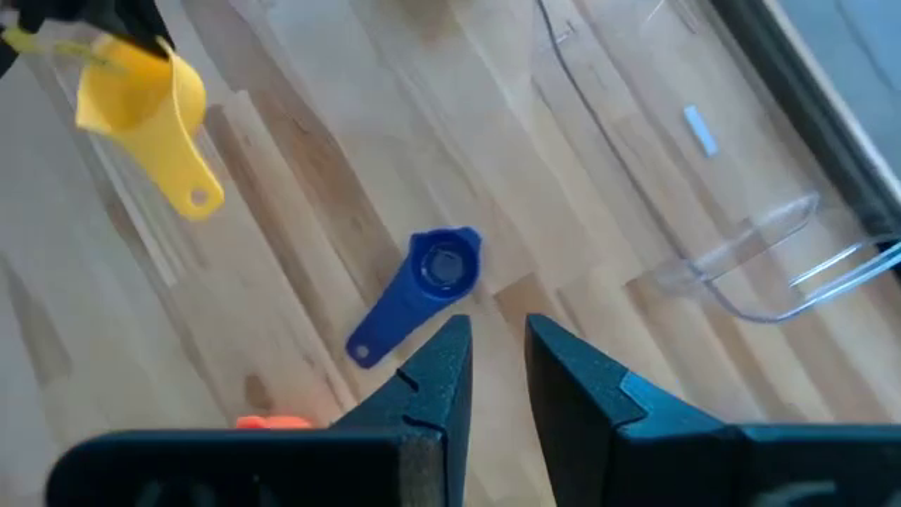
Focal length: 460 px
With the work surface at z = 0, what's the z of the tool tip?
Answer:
Approx. 24.9cm.
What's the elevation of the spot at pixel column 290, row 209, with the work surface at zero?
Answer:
Approx. 0.0cm.
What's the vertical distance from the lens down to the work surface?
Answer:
Approx. 35.9cm.
